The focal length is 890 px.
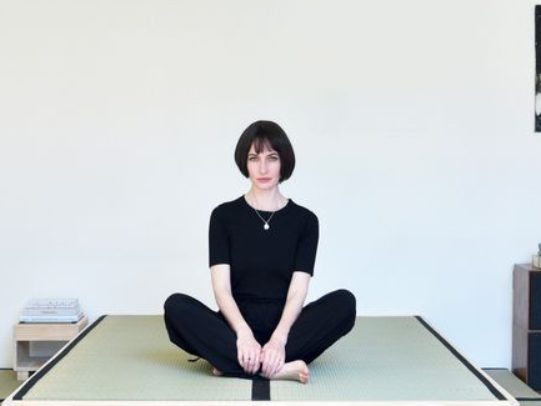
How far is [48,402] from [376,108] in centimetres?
247

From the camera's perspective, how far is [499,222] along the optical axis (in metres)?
4.62

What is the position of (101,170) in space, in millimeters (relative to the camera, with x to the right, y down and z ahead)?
(-871, -168, 4612)

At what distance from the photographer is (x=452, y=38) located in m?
4.59

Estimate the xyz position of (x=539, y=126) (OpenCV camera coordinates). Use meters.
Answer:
(1.40, -0.40, 4.59)

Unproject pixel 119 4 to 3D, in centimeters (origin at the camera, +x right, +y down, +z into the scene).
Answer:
(-77, -102, 458)

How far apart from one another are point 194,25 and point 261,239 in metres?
1.73

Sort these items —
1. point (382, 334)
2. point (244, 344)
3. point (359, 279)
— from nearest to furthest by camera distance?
point (244, 344) → point (382, 334) → point (359, 279)

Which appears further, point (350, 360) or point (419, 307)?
point (419, 307)

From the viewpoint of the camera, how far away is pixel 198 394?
9.29ft

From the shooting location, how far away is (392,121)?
4.59 m

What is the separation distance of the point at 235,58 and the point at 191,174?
0.64 meters

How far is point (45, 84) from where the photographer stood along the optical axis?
15.1ft

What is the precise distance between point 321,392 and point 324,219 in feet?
6.04

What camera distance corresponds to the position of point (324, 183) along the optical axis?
181 inches

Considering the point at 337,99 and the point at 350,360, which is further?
the point at 337,99

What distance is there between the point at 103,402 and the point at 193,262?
190 centimetres

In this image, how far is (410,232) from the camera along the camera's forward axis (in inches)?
182

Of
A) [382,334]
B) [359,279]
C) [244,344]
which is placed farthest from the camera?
[359,279]

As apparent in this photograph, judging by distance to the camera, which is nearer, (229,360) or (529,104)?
(229,360)

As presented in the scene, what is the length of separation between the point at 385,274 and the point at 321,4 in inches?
56.6

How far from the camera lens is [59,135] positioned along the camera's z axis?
461 cm

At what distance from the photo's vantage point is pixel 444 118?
4598 mm
